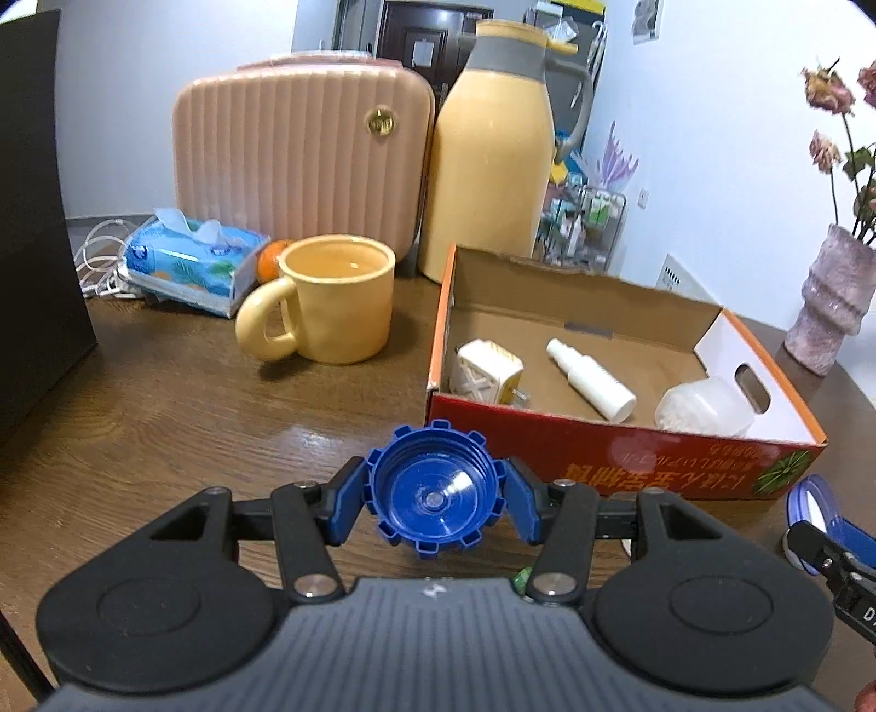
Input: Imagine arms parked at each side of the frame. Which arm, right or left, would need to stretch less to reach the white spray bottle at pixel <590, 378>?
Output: right
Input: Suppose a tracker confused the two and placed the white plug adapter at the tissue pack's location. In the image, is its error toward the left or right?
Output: left
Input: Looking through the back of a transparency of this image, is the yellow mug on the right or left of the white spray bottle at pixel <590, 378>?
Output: right
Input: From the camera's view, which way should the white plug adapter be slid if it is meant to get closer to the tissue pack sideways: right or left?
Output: left
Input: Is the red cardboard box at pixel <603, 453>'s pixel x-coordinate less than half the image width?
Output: no
